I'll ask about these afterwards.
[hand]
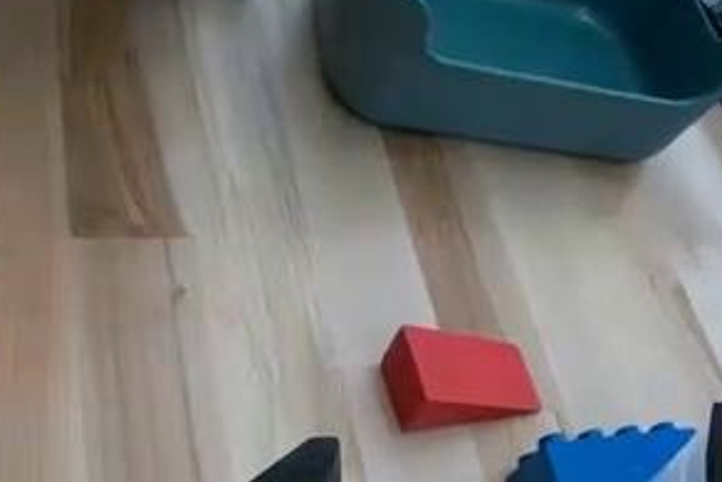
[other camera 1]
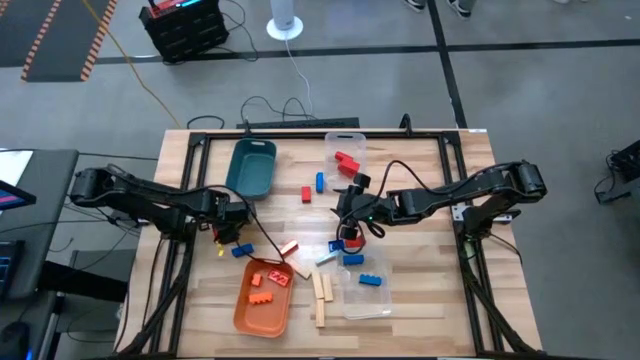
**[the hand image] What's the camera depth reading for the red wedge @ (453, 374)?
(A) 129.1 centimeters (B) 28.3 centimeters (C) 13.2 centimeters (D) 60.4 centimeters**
B

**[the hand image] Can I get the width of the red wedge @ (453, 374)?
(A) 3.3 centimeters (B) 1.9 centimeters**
A

